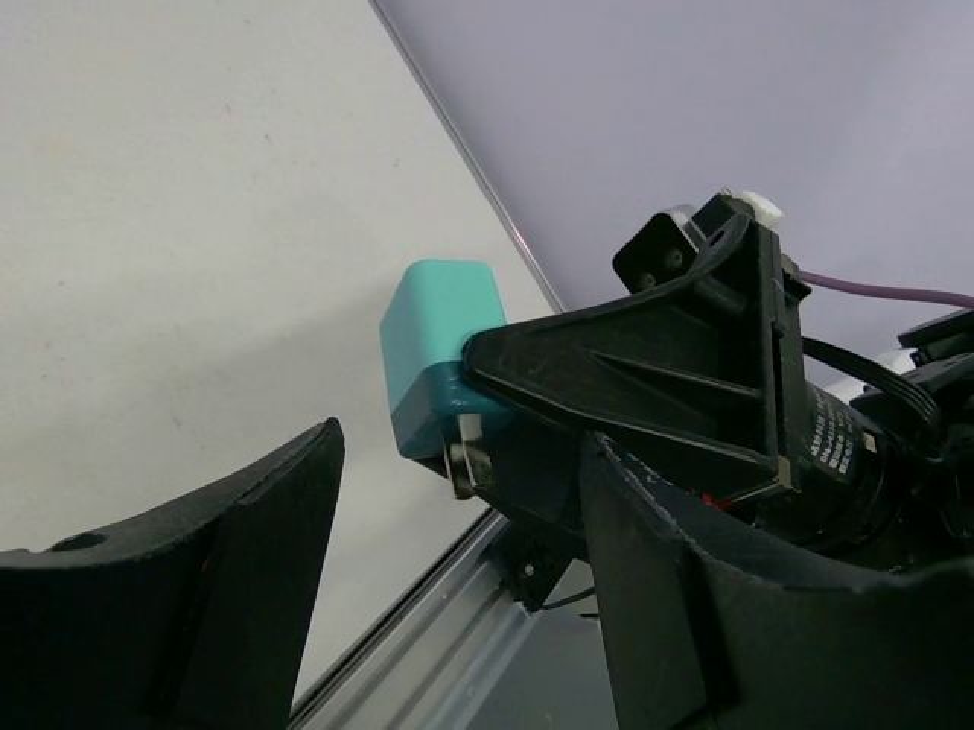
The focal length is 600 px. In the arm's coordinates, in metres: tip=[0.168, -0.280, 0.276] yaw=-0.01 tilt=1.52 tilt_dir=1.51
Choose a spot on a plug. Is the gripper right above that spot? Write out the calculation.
Plug: pixel (434, 358)
Where the gripper would land: (460, 440)
Error right in the image ≈ -0.013 m
Error up in the image ≈ 0.016 m
Image right, in the arm's axes = (cos(yaw), sin(yaw)) = (cos(-0.01), sin(-0.01)) = (1.000, -0.010)
Image up, in the arm's axes = (-sin(yaw), cos(yaw)) = (0.010, 1.000)
Move = error right × image right + error up × image up = -0.013 × (1.000, -0.010) + 0.016 × (0.010, 1.000) = (-0.013, 0.016) m
Target = tip + move = (0.168, -0.280) + (-0.013, 0.016) = (0.155, -0.264) m
Length of the move = √((-0.013)² + 0.016²) = 0.021 m
Lined up (within 0.02 m)? 0.021 ≥ 0.02, so no
